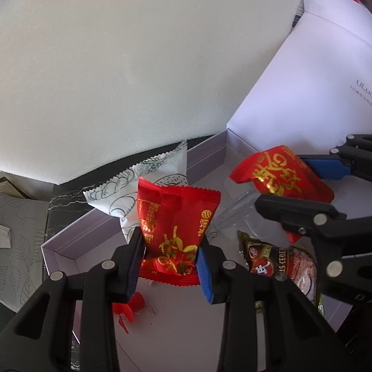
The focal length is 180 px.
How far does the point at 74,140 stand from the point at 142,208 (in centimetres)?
11.3

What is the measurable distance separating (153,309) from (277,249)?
124 millimetres

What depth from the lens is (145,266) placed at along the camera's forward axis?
101mm

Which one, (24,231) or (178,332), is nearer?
(178,332)

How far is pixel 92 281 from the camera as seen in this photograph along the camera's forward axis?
0.193 ft

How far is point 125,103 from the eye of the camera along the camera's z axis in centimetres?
14.2

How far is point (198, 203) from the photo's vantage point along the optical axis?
0.363 ft

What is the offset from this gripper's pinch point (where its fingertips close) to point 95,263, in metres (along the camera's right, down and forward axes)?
(-0.082, 0.051, 0.026)

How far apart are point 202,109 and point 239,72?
0.063m

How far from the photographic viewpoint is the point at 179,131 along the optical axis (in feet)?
0.711

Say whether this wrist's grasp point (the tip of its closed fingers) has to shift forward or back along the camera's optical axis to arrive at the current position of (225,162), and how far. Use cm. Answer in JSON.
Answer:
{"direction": "forward", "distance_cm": 8.0}

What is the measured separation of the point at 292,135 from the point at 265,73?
0.075m

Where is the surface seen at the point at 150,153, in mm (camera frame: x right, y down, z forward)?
(-48, -44, 233)

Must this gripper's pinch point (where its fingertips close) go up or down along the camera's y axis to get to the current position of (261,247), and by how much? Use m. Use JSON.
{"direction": "down", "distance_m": 0.020}

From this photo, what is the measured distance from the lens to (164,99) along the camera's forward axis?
6.25 inches

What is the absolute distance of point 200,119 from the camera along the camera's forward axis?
0.682 feet

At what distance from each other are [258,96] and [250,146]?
55 mm

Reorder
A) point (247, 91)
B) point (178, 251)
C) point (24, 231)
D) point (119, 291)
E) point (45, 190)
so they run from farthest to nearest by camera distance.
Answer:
point (45, 190) → point (24, 231) → point (247, 91) → point (178, 251) → point (119, 291)

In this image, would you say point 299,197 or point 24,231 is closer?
point 299,197

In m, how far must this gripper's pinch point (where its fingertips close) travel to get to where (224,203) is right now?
0.081

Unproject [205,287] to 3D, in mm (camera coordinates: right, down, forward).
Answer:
(10, 48, 73)

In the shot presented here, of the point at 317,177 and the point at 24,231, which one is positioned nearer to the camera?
the point at 317,177

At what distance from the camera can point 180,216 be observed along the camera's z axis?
10.6cm

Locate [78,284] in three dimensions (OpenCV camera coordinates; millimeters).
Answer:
(-47, 45, 59)

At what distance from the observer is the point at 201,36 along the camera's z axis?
4.20 inches

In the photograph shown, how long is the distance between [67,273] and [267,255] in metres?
0.183

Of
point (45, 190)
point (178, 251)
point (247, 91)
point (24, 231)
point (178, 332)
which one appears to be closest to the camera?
point (178, 251)
